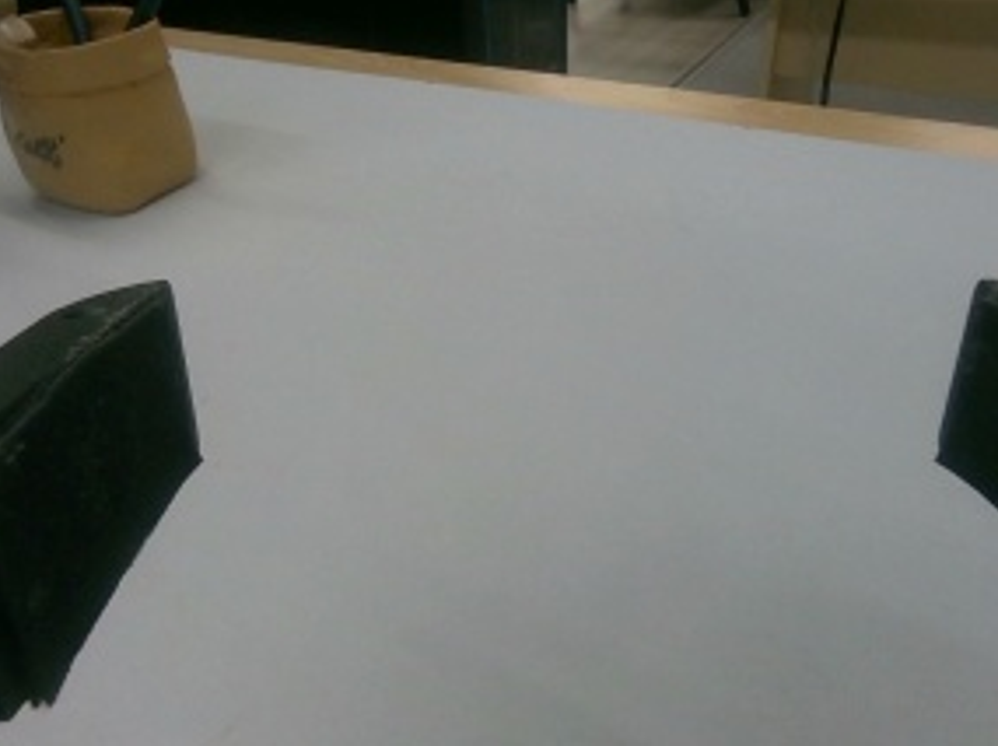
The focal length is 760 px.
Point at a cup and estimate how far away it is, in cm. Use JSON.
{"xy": [96, 117], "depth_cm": 32.9}
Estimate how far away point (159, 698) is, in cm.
16.4
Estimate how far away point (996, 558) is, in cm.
18.0
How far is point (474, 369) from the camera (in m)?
0.251
